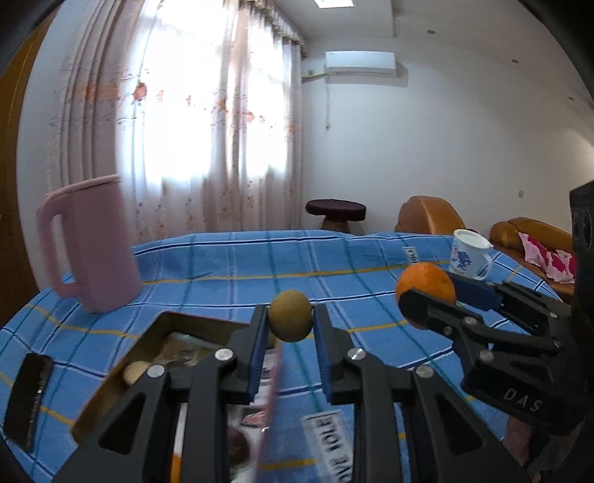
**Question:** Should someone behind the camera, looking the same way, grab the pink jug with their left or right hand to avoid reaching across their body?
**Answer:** left

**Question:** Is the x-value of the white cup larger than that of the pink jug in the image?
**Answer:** yes

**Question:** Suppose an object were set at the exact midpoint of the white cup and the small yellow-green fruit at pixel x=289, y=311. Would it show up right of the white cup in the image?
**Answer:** no

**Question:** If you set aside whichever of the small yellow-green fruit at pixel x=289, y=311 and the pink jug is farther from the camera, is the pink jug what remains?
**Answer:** no

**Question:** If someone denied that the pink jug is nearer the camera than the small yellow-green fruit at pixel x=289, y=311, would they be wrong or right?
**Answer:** right

